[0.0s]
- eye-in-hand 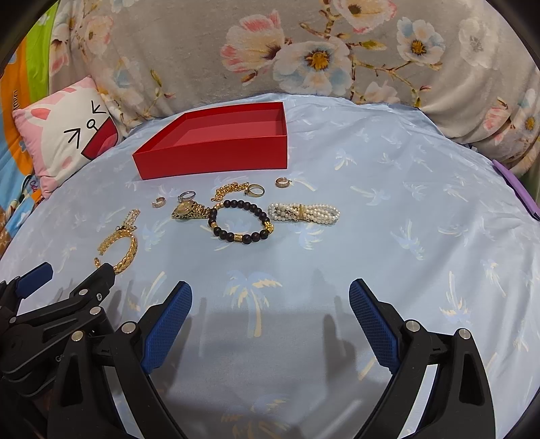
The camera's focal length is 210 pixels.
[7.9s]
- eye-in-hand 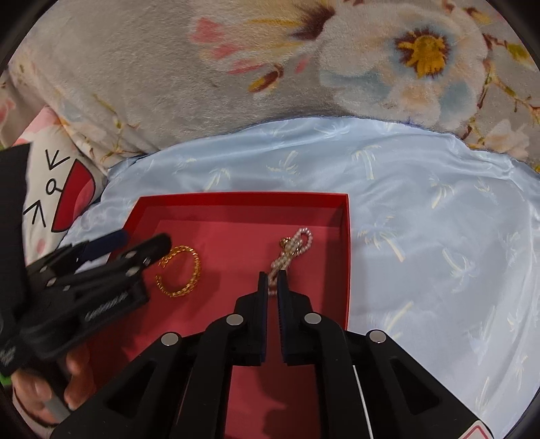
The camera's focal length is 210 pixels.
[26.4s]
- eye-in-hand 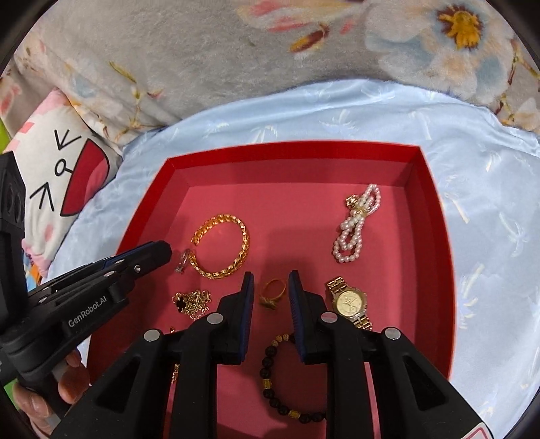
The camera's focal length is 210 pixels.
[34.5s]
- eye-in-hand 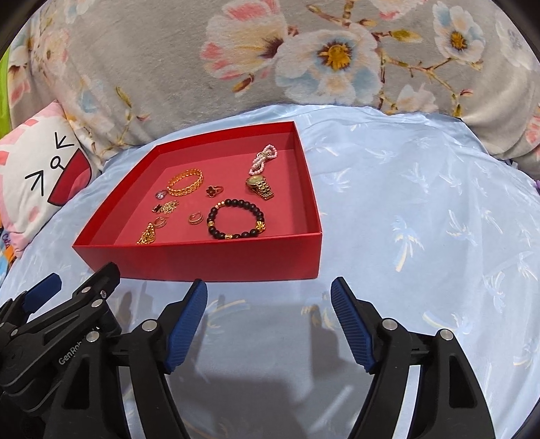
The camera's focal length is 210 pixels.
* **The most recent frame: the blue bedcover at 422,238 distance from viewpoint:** 16.6 centimetres
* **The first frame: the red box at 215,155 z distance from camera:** 26.7 centimetres
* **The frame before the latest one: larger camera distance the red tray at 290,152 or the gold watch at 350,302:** the red tray
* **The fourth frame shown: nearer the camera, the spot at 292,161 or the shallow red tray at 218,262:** the shallow red tray at 218,262
